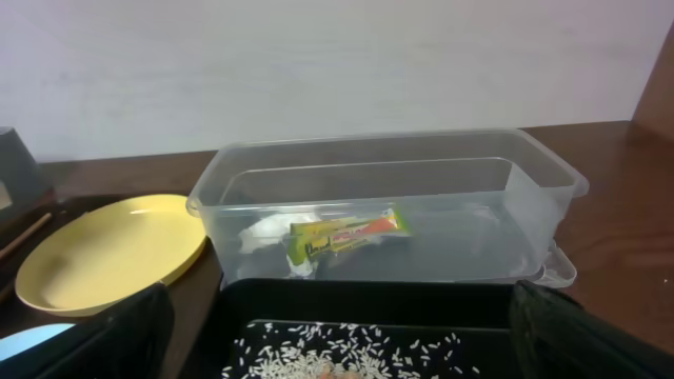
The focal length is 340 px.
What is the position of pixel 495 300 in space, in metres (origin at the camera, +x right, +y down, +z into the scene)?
(0.121, 0.084, 0.254)

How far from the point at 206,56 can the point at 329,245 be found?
15.76 inches

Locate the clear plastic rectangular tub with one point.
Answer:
[547, 211]

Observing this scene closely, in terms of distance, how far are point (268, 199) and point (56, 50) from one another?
17.44 inches

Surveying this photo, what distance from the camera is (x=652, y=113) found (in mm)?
567

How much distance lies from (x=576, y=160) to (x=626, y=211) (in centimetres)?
12.8

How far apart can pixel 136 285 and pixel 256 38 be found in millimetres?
385

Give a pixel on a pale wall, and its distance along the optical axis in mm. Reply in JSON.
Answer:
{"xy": [317, 63], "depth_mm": 544}

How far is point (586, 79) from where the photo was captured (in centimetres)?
56.7

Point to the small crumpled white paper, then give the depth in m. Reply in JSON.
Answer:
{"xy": [270, 232], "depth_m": 0.278}

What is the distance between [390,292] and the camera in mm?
263

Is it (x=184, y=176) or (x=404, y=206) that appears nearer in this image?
(x=404, y=206)

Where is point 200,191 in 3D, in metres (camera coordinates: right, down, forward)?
(-0.110, 0.002, 0.282)

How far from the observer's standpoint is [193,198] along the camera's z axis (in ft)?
0.891

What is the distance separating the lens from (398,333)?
0.268 m

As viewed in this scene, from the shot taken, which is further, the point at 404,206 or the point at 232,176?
the point at 232,176

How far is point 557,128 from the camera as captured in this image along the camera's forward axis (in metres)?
0.595

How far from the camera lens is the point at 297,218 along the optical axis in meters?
0.268

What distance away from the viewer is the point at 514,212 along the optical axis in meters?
0.293

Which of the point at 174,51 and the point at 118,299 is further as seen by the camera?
the point at 174,51

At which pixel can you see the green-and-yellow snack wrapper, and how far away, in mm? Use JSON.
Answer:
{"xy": [348, 234], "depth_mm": 293}
